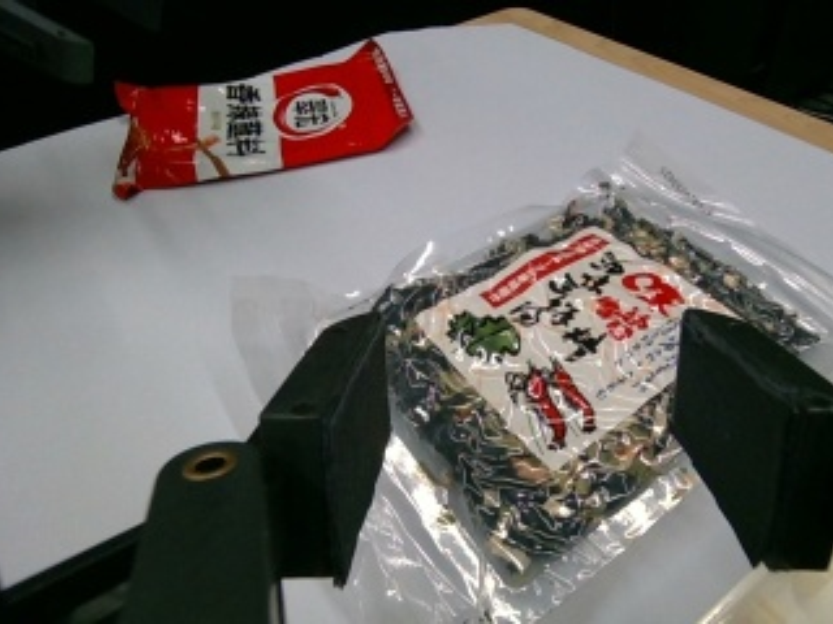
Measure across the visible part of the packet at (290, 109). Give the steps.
True span ≈ 20.4 cm
Edge pixels: (125, 141), (398, 89)
Apparent span = sqrt((398 - 125)^2 + (141 - 89)^2) = 278 px
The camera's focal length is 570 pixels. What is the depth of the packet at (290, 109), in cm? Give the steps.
Depth = focal length * true span / apparent span = 570 * 20.4 / 278 = 41.8 cm
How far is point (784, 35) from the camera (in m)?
1.402
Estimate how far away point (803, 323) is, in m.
0.263
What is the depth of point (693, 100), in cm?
43.8
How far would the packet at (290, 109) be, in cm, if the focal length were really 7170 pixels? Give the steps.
Depth = focal length * true span / apparent span = 7170 * 20.4 / 278 = 526.1 cm
